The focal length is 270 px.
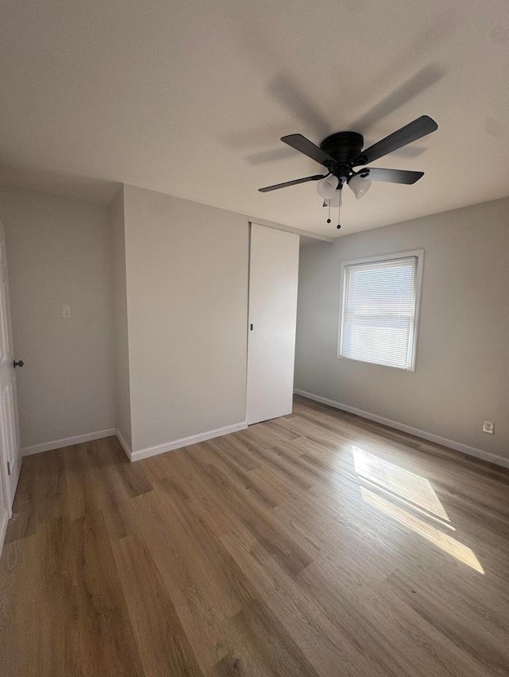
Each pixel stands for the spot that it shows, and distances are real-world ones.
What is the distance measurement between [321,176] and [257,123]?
0.47 meters

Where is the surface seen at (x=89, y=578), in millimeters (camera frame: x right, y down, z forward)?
(-857, 1247, 1403)

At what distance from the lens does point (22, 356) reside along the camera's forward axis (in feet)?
8.11

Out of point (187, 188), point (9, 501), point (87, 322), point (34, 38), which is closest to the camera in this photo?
point (34, 38)

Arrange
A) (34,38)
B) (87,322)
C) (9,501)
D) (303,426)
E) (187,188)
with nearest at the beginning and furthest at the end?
(34,38) < (9,501) < (187,188) < (87,322) < (303,426)

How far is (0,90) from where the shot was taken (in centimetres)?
128

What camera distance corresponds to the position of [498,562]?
1.53 meters

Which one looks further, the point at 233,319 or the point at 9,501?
the point at 233,319

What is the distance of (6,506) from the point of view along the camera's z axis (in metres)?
1.74

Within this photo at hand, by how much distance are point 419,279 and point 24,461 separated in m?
4.35

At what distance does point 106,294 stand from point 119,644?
2.63 metres

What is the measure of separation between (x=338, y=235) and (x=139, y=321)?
291 cm

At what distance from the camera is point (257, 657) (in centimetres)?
110

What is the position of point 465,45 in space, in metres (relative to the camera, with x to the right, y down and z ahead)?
(0.83, -1.15, 1.05)

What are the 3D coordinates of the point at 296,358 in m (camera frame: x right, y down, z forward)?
(0.72, 0.33, 4.62)

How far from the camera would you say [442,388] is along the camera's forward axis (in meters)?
2.92

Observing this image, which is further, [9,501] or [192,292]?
[192,292]

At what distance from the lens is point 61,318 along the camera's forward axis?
2.62m

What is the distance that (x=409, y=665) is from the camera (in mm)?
1083

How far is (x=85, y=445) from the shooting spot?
2.75 meters

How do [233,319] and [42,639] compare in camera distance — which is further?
[233,319]

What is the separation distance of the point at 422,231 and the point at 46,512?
4.22 m

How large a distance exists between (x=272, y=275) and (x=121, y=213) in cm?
170
